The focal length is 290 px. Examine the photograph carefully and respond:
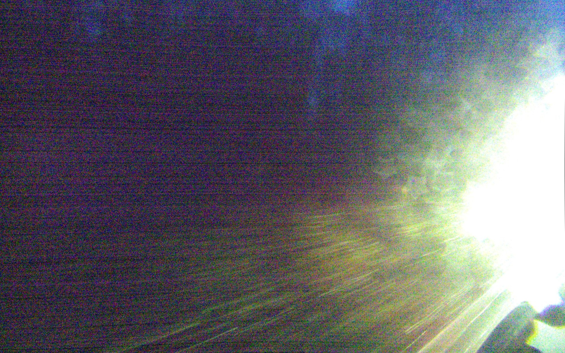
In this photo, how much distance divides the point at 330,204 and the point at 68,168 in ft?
12.7

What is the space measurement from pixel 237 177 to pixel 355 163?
4.50 m

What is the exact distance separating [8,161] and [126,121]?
9828mm

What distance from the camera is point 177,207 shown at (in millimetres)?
3578

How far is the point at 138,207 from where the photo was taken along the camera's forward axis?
337cm

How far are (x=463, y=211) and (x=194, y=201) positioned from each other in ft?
22.4

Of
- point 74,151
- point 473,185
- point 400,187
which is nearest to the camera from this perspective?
point 74,151

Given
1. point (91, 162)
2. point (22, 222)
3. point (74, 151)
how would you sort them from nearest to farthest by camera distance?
point (22, 222) → point (91, 162) → point (74, 151)

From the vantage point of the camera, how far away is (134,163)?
14.1 feet

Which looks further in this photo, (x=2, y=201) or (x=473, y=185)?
(x=473, y=185)

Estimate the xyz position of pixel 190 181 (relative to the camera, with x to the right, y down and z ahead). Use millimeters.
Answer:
(-1270, 114, 4215)

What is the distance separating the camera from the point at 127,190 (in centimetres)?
356

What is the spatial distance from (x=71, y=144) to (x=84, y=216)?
2400 mm

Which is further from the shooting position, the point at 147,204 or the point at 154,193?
the point at 154,193

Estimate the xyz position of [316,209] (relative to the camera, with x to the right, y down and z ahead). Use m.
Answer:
(0.61, 0.56, 4.75)

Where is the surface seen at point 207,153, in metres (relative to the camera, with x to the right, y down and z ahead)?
(-1.45, -0.38, 5.92)

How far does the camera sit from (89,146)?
490cm

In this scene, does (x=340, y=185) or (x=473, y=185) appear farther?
(x=473, y=185)

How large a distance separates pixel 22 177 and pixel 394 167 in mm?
8903

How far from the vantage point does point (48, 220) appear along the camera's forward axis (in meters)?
2.84

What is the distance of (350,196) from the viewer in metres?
5.60

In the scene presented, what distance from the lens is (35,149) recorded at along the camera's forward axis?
4.26 m

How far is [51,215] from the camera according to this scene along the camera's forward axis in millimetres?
2903
